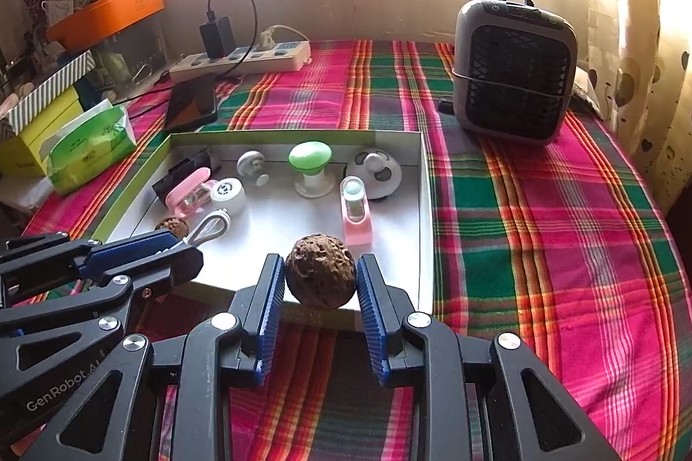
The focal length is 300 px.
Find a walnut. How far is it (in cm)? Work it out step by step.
Position in the image: (320, 266)
Edge pixels: (320, 234), (320, 308)
Size in pixels = 308 - 234 = 74 px
True size ≈ 2.9 cm
Distance = focal length * true size / size in pixels = 300 * 2.9 / 74 = 11.8 cm
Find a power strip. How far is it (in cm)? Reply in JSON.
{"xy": [288, 57], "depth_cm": 41.8}
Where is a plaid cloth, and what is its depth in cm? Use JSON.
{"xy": [555, 248], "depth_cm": 16.8}
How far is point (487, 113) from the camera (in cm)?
24.2
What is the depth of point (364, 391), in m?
0.134
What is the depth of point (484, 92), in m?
0.232
